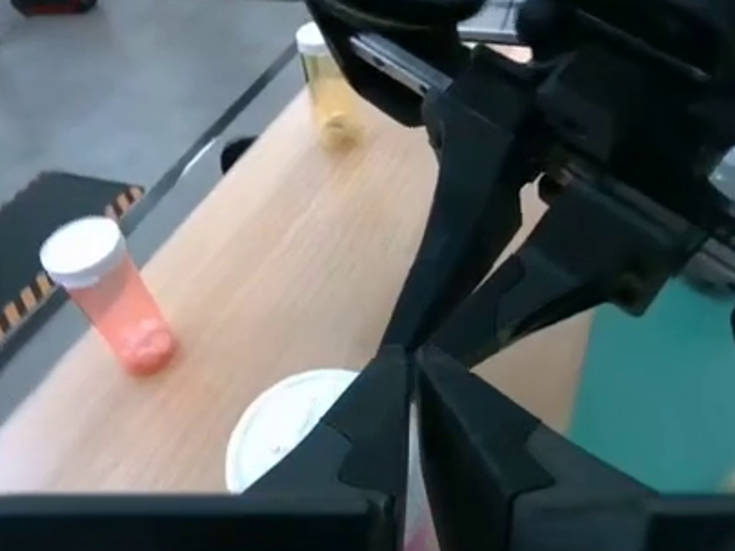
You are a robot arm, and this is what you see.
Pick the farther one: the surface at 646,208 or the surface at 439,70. surface at 439,70
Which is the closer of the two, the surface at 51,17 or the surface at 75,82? surface at 75,82
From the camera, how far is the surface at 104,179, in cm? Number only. 209.2
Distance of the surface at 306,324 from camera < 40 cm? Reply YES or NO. YES
